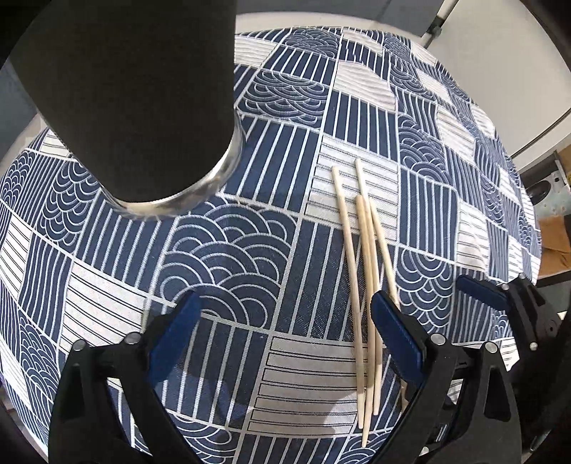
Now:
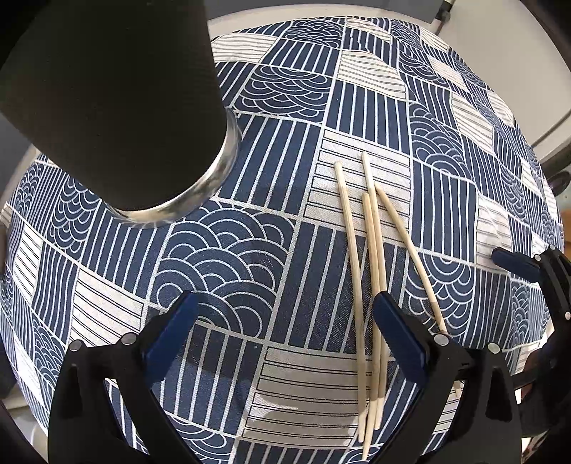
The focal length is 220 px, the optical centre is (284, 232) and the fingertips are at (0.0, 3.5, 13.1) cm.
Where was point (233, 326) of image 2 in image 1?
[239, 317]
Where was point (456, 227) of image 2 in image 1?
[438, 229]
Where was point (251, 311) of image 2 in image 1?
[257, 303]
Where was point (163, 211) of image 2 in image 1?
[165, 206]
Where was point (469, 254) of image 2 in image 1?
[450, 253]
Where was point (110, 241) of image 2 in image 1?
[109, 234]
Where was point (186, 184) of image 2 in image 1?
[194, 178]
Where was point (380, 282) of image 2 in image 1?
[373, 276]
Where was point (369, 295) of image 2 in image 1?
[364, 287]
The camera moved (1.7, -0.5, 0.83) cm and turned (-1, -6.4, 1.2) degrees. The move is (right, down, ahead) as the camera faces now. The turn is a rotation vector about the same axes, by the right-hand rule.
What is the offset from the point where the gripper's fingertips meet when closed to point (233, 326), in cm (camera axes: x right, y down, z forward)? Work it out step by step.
Match in image 1: (239, 317)
Lens distortion: small
With the camera's turn undone = (239, 317) rotated by (1, 6.4, -1.2) degrees = (266, 312)
Parallax in x = 266 - 233 = 33 px
Pixels from centre = 266 - 284 = -18 px
Depth = (focal length * move right - pixels from centre * move ahead) / parallax = (220 * 1.7 - (-18) * 0.83) / 33 = (374 - (-14.94)) / 33 = 388.94 / 33 = 11.8 cm
Right of the camera: about -3.0 cm
Down from the camera: about 5.5 cm
Offset = (right, down, depth) - fingertips = (-3.0, 5.5, 11.8) - (0.0, 3.5, 13.1) = (-3.0, 2.0, -1.3) cm
Between the fingers? maybe
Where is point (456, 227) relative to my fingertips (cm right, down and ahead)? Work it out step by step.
Match in image 1: (438, 229)
Lens distortion: too large to triangulate
Depth: about 13.6 cm
Right of the camera: about 13.7 cm
Down from the camera: about -0.4 cm
Offset = (right, down, depth) - fingertips = (13.7, -0.4, 13.6) - (0.0, 3.5, 13.1) = (13.7, -3.9, 0.5) cm
Between the fingers? no
